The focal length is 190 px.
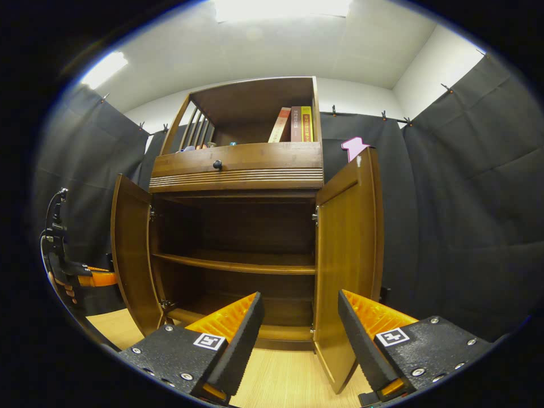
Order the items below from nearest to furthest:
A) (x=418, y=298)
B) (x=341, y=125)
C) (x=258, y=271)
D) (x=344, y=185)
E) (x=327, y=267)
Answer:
(x=344, y=185)
(x=327, y=267)
(x=258, y=271)
(x=418, y=298)
(x=341, y=125)

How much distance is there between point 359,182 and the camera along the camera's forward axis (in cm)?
20.0

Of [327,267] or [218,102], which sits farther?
[218,102]

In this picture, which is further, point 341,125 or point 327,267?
point 341,125

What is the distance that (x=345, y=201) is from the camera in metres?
0.258

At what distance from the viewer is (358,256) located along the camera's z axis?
0.631 ft

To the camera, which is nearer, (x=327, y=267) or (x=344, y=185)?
(x=344, y=185)

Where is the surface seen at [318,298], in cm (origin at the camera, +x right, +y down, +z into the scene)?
(11.6, 28.2, 40.7)

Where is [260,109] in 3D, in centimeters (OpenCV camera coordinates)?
(-7.6, -58.4, 87.1)

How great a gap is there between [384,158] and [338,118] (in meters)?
0.471

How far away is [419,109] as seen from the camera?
125.7 cm

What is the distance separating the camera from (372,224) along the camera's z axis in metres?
0.164

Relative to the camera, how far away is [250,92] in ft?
2.420

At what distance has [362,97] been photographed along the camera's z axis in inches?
70.20

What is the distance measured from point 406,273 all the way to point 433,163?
2.554ft

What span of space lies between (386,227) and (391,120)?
96.4 centimetres

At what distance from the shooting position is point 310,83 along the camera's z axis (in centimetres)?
64.2

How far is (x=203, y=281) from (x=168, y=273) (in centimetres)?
30.8

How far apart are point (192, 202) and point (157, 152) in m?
0.735

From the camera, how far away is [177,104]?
1620 mm

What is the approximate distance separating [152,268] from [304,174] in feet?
2.086

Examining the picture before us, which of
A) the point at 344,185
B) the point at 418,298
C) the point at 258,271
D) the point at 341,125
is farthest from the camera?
the point at 341,125

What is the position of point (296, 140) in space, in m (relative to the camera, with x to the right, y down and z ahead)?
(0.088, -0.279, 0.662)
